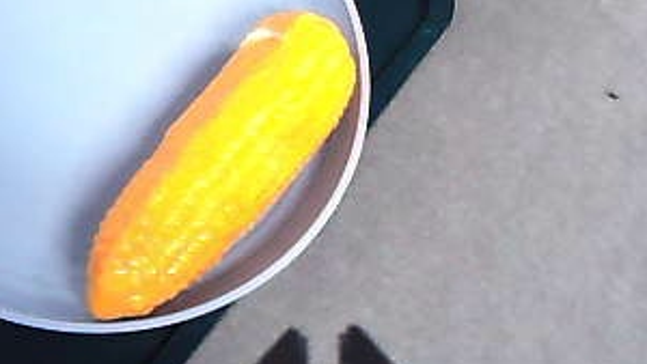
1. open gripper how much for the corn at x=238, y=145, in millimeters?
about 46 mm
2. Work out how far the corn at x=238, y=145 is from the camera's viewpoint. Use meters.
about 0.345 m
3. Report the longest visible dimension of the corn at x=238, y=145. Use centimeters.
about 13.6 cm
